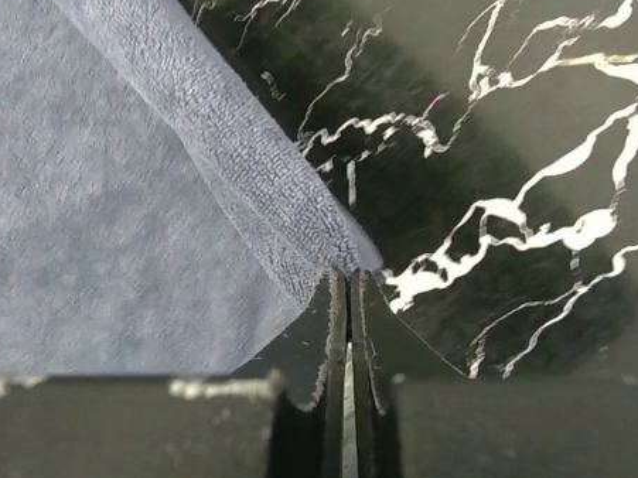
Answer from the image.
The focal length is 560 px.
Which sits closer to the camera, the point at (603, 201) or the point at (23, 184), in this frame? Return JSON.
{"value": "point at (603, 201)"}
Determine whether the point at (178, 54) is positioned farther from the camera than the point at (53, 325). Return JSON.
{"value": false}
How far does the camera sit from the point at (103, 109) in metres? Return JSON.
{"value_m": 0.239}
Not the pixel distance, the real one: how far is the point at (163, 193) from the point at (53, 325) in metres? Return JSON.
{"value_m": 0.077}
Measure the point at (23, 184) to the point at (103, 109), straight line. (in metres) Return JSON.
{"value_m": 0.050}
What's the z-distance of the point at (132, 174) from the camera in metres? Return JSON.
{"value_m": 0.239}
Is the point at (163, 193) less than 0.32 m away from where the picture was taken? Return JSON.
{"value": true}
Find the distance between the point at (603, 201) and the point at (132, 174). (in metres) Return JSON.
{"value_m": 0.195}
